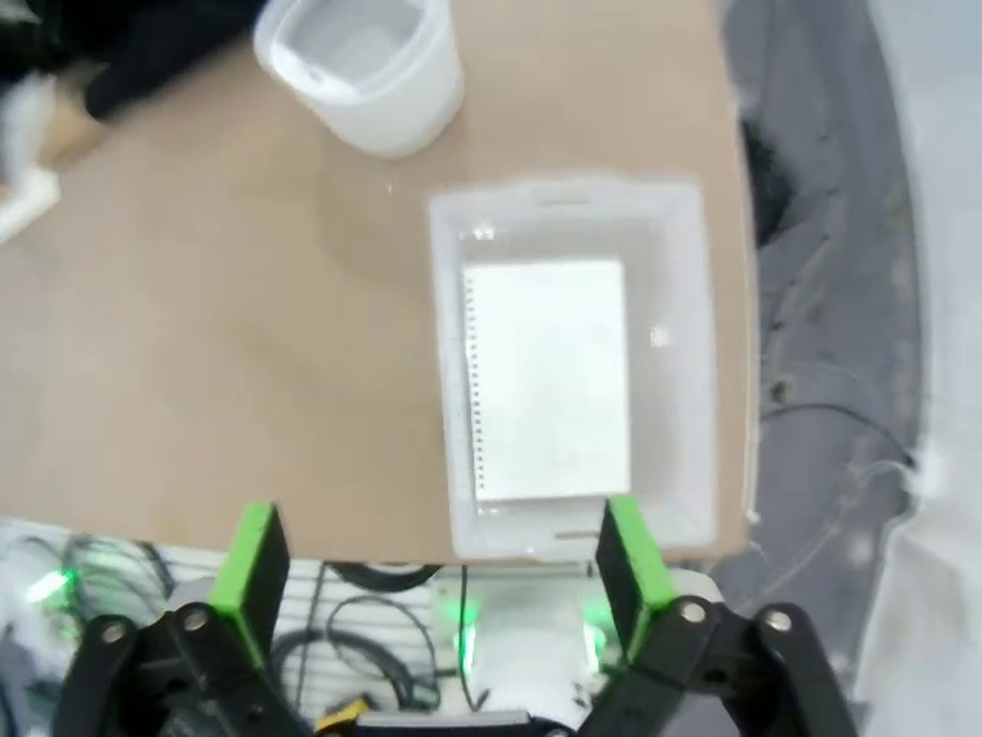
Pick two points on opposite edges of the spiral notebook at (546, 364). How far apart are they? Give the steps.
Physical span ~ 21.0 cm
Endpoints: (542, 263), (552, 496)
Span in the image = sqrt((552 - 542)**2 + (496 - 263)**2) = 233 px
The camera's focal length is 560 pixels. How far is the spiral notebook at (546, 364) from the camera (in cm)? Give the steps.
Depth = focal length * physical span / span in the image = 560 * 21.0 / 233 = 50.5 cm
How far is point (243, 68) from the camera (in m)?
0.485
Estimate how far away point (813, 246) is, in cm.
130.3
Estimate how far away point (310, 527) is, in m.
0.518
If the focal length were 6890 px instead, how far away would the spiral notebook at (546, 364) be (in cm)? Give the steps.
Depth = focal length * physical span / span in the image = 6890 * 21.0 / 233 = 621.0 cm
